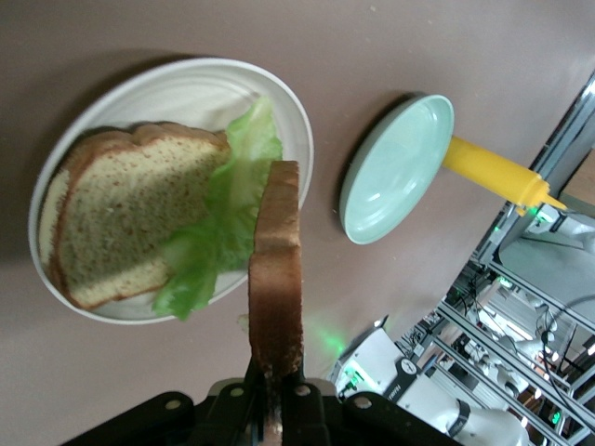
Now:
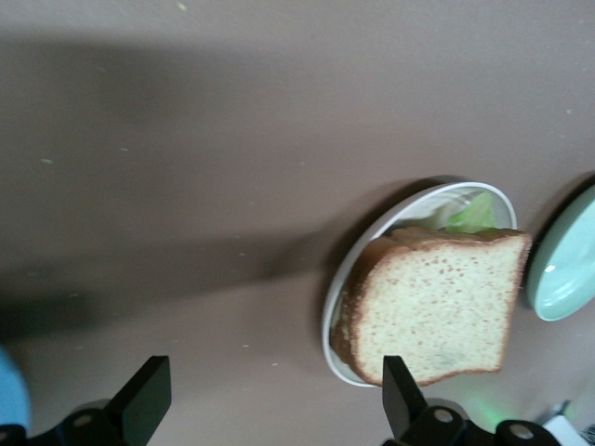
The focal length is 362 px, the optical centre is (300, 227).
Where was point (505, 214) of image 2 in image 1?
[299, 118]
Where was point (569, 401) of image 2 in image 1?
[388, 316]
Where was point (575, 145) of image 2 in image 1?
[381, 54]
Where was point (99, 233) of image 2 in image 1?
out of view
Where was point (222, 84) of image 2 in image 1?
out of view
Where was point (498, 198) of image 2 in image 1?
[287, 96]
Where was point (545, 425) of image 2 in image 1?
[367, 337]
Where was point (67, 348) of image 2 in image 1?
out of view
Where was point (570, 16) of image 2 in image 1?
out of view
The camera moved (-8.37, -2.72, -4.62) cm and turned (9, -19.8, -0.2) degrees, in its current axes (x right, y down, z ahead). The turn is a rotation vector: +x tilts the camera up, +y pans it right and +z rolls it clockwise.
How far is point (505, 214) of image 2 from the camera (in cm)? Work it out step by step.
Same point in image 1: (299, 118)
Lens distortion: small
Corrected for the turn = (299, 118) rotated by (-9, 19.8, 0.2) degrees = (427, 174)
Shift in x = 427 - 505 = -78 px
Pixels from centre = 427 - 300 = 127 px
Depth = (focal length * move right - pixels from centre * move ahead) / shift = (362 * (-8.37) - 127 * (-4.62)) / (-78) = (-3029.94 - (-586.74)) / (-78) = -2443.2 / (-78) = 31.3 cm
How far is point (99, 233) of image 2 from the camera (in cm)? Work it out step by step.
Same point in image 1: out of view, so can't triangulate
Depth by eye ≈ 18.5 cm
